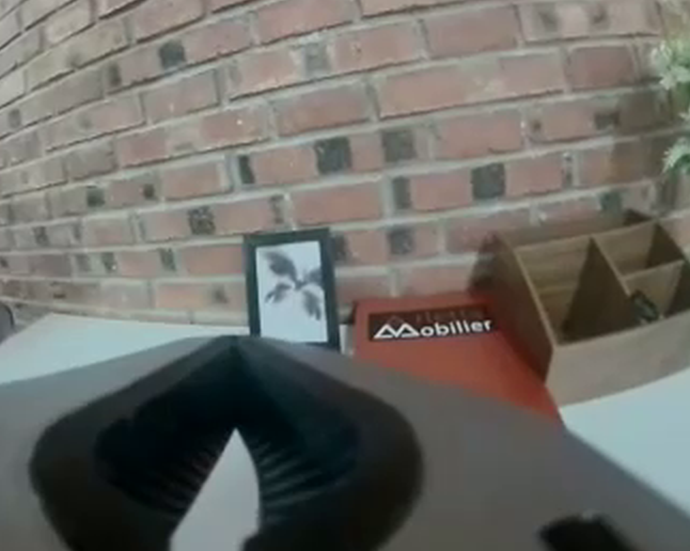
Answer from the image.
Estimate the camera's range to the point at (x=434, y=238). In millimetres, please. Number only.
410
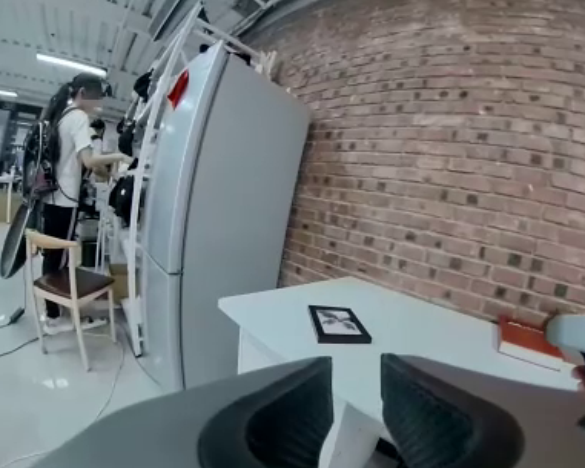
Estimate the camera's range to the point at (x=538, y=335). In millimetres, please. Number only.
372
